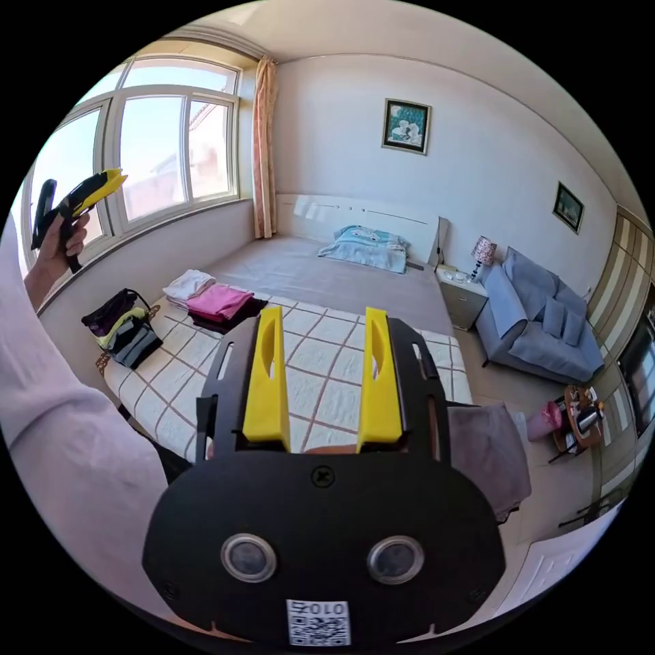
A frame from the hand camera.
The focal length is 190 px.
Quick sanity check: the light blue blanket at pixel (366, 248) more than 3 m out from the camera? Reply YES or NO. NO
Using depth, how far is the spot at pixel (205, 257) from the light blue blanket at pixel (366, 248)? 1.63 m
How much distance separates the camera from the spot at pixel (243, 238)? 2.02 m
Roughly how far is the lamp at pixel (484, 251) from the checked quilt at pixel (328, 396) in the actual scene? 2.35 m
How far off is the lamp at pixel (484, 251) from whoever took this picture? 1.63 m
closer one? the spot at pixel (271, 245) / the checked quilt at pixel (328, 396) the checked quilt at pixel (328, 396)
Which of the spot at pixel (205, 257) or the spot at pixel (176, 361) is the shorter distance from the camera? the spot at pixel (176, 361)
